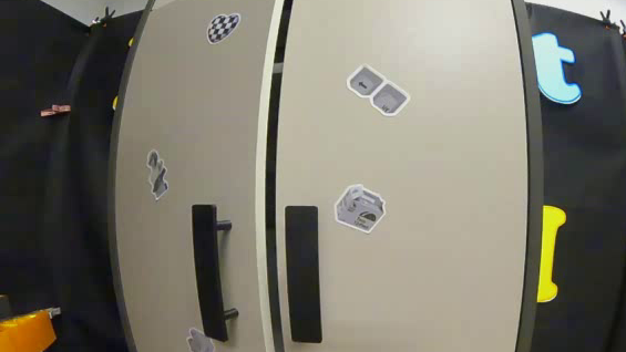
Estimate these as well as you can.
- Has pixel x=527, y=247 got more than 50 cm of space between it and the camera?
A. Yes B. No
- B. No
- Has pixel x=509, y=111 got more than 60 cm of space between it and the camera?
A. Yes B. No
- B. No
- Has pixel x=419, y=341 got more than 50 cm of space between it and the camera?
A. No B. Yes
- A. No
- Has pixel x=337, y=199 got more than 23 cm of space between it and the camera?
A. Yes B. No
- A. Yes
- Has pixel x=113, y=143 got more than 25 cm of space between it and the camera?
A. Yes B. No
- A. Yes
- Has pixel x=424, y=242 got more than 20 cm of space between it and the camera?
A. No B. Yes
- B. Yes
